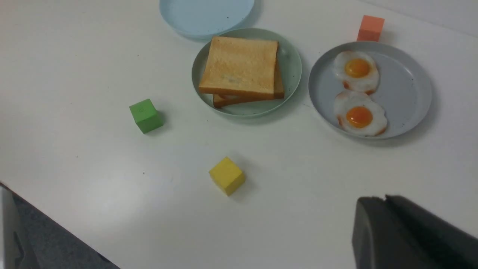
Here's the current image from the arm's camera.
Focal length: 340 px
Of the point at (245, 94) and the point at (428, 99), the point at (428, 99) is lower.
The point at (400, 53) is 0.8 in above the work surface.
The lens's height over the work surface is 18.4 in.
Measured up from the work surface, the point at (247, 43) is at 1.7 in.
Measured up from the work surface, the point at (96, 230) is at 0.0 in.
